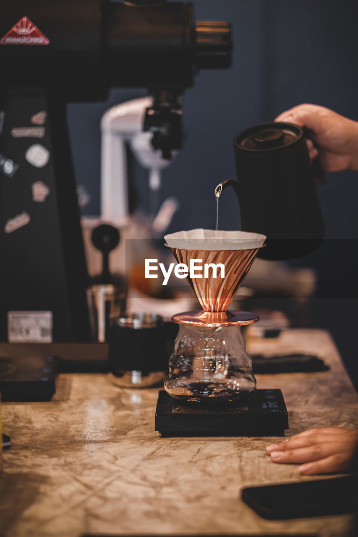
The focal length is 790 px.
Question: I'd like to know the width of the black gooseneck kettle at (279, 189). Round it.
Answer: 4 in

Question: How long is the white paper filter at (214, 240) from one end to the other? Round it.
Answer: 5 in

